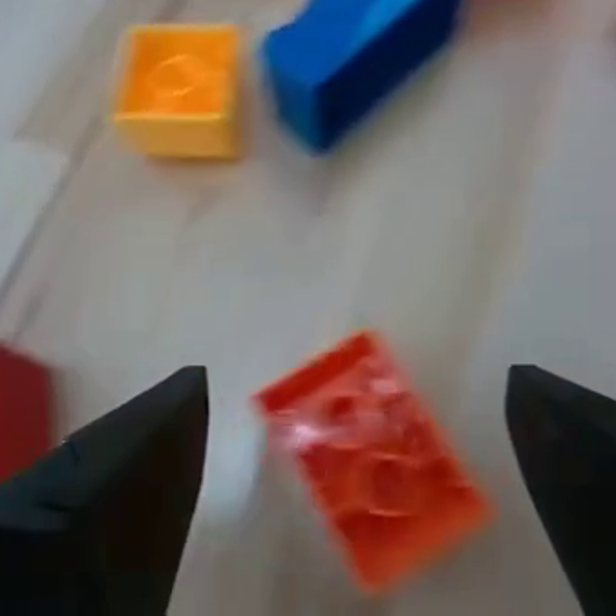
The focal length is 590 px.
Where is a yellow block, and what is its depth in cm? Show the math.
Location: (176, 97)
Endpoints: (176, 24), (176, 156)
Apparent size = 156 - 24 = 132 px
Real size: about 3.7 cm
Distance = focal length * real size / apparent size = 590 * 3.7 / 132 = 16.5 cm
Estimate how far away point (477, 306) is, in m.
0.162
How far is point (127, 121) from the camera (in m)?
0.164
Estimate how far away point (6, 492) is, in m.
0.062
